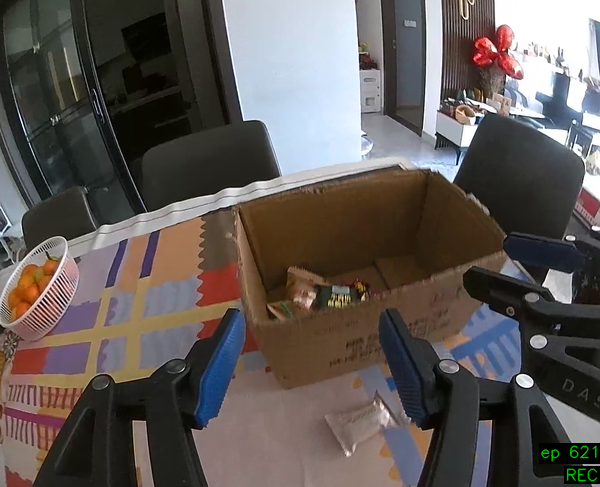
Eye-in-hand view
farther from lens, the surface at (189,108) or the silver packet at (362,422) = The surface at (189,108)
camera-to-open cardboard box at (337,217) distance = 312 millimetres
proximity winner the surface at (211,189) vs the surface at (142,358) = The surface at (142,358)
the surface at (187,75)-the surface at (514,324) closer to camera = The surface at (514,324)
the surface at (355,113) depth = 1315 millimetres
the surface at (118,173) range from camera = 1308 millimetres
